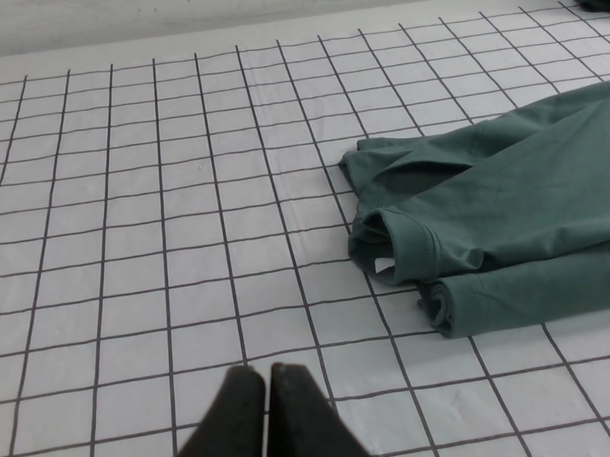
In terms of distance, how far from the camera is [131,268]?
0.489 m

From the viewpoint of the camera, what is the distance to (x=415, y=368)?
0.413m

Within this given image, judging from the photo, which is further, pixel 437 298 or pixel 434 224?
pixel 434 224

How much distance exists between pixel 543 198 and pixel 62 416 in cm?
35.3

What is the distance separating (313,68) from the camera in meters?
0.722

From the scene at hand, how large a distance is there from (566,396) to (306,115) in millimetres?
358

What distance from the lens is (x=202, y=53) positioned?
29.90 inches

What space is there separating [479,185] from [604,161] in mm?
89

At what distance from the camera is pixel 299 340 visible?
431 mm

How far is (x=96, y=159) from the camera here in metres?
0.604

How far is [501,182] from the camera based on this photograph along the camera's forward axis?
19.76 inches

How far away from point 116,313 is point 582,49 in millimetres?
554

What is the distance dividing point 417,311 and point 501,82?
0.327 metres

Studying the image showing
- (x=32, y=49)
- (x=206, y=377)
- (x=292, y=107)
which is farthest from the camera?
(x=32, y=49)

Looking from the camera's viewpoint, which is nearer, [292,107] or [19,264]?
[19,264]

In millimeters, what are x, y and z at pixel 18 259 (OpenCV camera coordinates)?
(-221, 24, 500)

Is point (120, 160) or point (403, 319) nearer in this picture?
point (403, 319)

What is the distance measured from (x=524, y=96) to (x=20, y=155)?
481mm

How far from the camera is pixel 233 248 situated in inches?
19.80

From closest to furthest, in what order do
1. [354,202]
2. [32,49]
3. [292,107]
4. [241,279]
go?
1. [241,279]
2. [354,202]
3. [292,107]
4. [32,49]

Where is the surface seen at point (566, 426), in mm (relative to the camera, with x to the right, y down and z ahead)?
(144, 110, 382)

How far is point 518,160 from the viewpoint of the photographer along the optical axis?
20.16 inches

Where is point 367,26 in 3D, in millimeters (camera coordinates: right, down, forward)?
(72, -235, 794)
